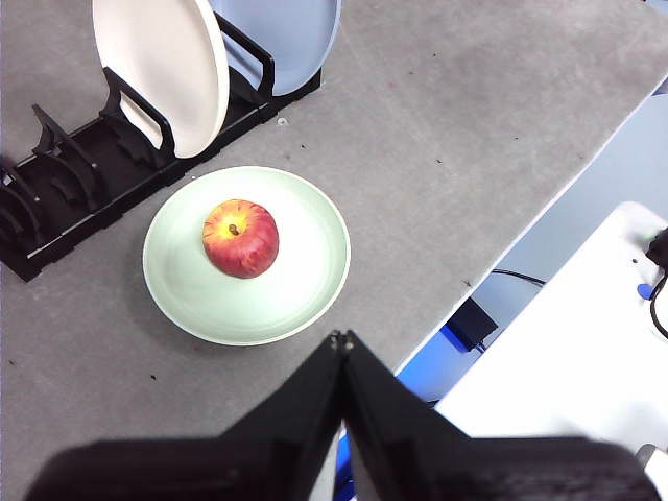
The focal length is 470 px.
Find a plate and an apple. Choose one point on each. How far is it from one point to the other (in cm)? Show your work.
Plate: at (223, 308), depth ≈ 45.9 cm
Apple: at (240, 237), depth ≈ 42.9 cm
Offset in the image plane ≈ 7.2 cm
Depth offset = 45.9 − 42.9 = 3.0 cm
Distance = √(offset in the image plane² + depth offset²) = √(7.2² + 3.0²) = 7.8 cm
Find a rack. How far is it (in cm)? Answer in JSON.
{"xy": [85, 176], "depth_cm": 48.9}
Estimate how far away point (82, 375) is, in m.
0.42
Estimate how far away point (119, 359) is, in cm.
43.2
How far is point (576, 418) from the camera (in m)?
0.45
